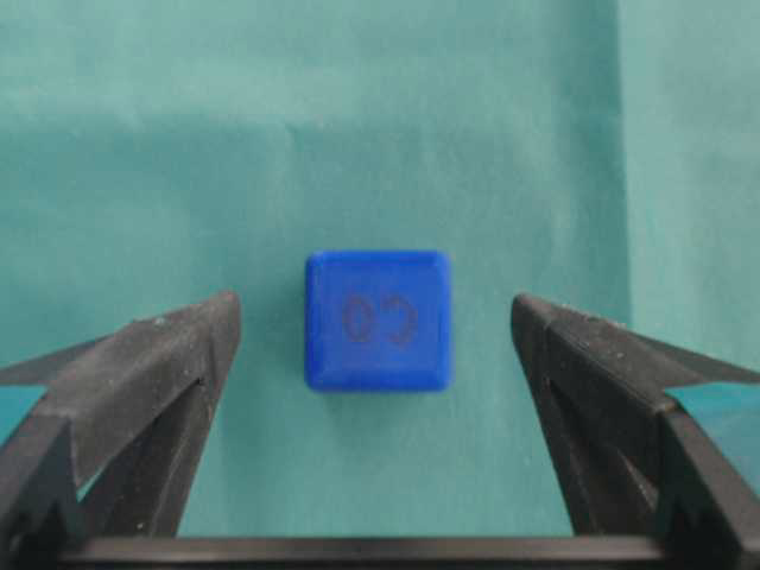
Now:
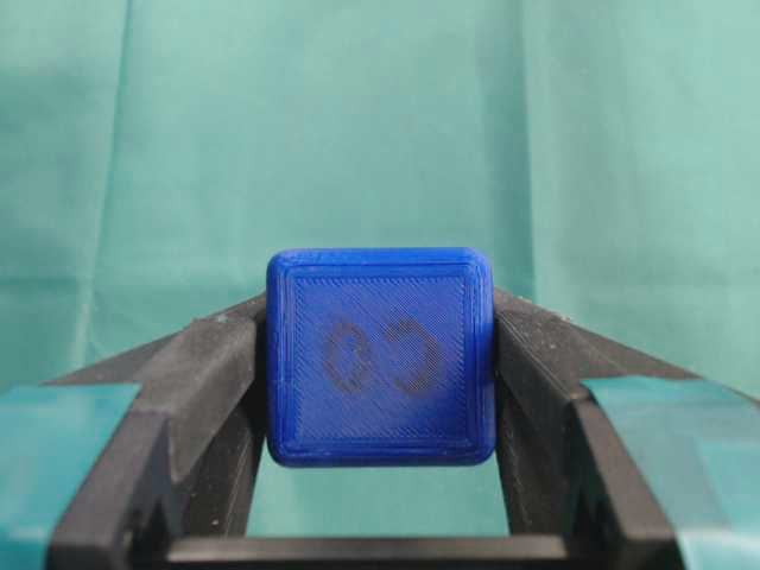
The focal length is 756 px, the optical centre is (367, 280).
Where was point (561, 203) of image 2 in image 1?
[663, 0]
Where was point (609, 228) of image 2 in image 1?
[740, 41]
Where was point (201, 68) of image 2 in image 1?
out of view
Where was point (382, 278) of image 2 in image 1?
moved
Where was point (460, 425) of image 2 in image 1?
moved
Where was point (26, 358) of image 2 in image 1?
out of view
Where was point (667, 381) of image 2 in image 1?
on the gripper
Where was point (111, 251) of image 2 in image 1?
out of view
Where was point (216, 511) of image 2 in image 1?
on the gripper
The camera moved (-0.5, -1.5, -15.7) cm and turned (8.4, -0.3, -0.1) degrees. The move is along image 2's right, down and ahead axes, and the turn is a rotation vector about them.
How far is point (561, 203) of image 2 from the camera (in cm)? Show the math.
Match in image 1: (663, 0)
Lens distortion: small
Without the rotation = (663, 0) rotated by (-8.4, 0.3, 0.1) degrees = (656, 120)
Parallax in x = 656 - 561 = 95 px
Pixels from centre = 656 - 367 = 289 px
Depth = (focal length * move right - pixels from centre * move ahead) / parallax = (756 * (-0.5) - 289 * (-15.7)) / 95 = (-378 - (-4537.3)) / 95 = 4159.3 / 95 = 43.8 cm
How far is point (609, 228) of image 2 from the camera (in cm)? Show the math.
Match in image 1: (740, 41)
Lens distortion: small
Without the rotation = (740, 41) rotated by (-8.4, 0.3, 0.1) degrees = (732, 158)
Parallax in x = 732 - 609 = 123 px
Pixels from centre = 732 - 367 = 365 px
Depth = (focal length * move right - pixels from centre * move ahead) / parallax = (756 * (-0.5) - 365 * (-15.7)) / 123 = (-378 - (-5730.5)) / 123 = 5352.5 / 123 = 43.5 cm
